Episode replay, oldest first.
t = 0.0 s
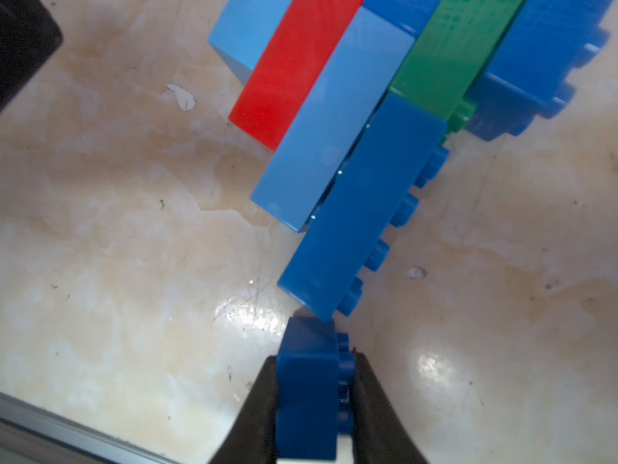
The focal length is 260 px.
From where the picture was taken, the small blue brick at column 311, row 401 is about 7.4 cm away.
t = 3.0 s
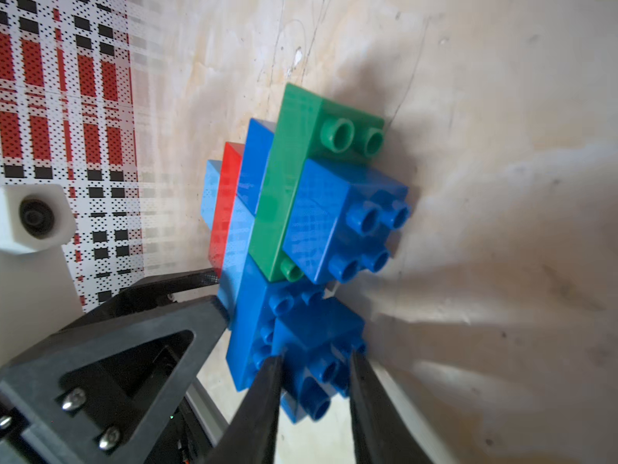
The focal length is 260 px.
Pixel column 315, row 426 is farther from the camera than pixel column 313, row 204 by 6.0 cm.
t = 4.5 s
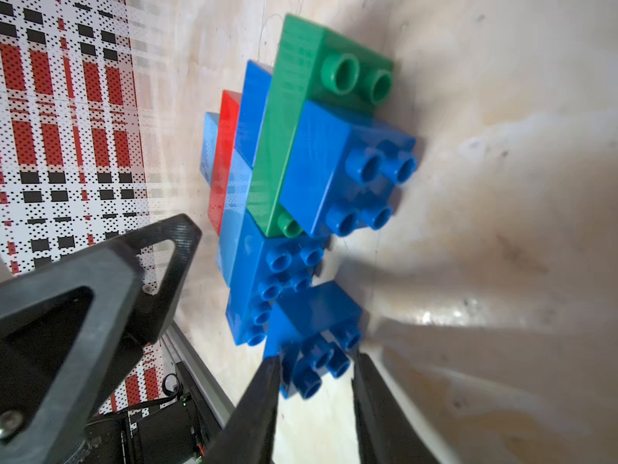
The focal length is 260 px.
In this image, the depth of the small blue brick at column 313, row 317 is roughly 9.8 cm.
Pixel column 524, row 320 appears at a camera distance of 6.5 cm.
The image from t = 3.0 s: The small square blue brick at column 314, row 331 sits 9.1 cm from the camera.
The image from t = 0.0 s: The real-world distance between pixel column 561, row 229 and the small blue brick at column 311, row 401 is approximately 10.9 cm.
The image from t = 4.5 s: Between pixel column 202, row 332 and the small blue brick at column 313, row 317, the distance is 25.2 cm.
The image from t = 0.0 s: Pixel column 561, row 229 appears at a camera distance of 9.8 cm.
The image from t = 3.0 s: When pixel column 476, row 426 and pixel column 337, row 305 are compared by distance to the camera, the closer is pixel column 476, row 426.
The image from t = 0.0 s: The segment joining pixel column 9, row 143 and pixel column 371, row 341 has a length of 20.4 cm.
